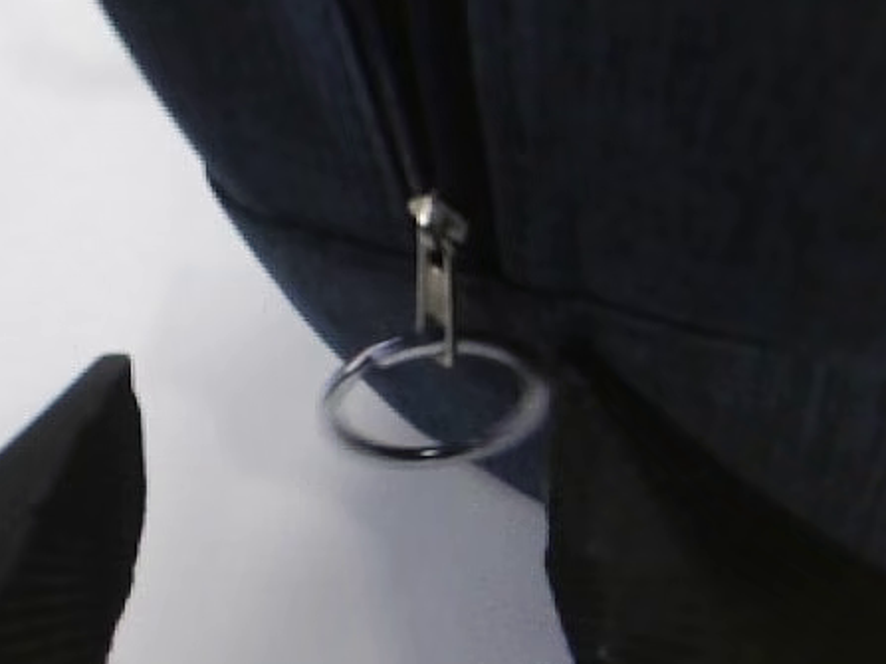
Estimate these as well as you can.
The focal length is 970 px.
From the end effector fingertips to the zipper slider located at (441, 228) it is 3 cm.
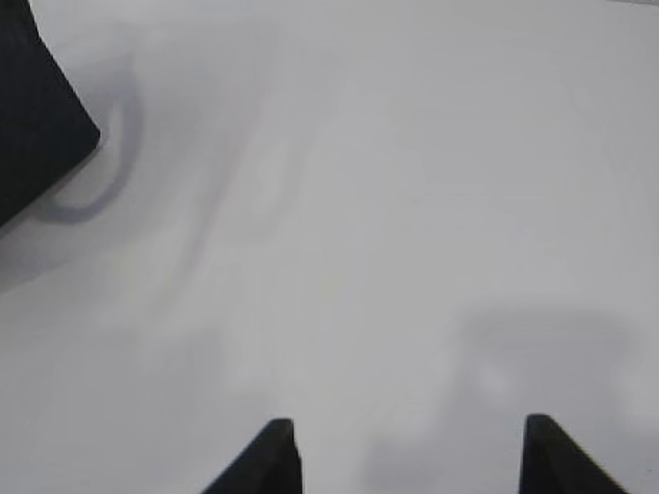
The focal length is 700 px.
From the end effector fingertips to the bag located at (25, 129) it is 44 cm.
